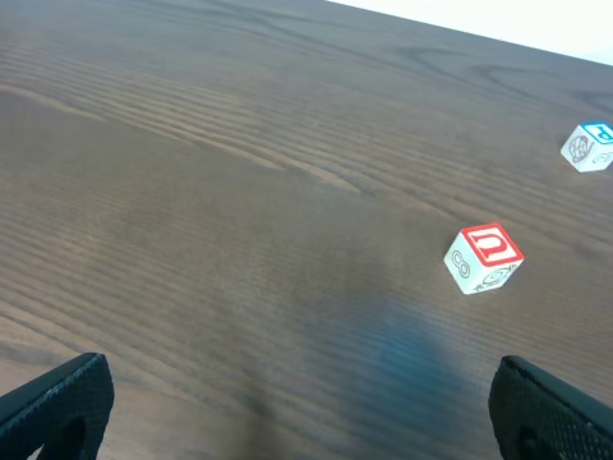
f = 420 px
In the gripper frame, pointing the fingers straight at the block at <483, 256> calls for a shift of 112 millimetres to the right and 51 millimetres down.
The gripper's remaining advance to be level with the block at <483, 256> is 147 millimetres.
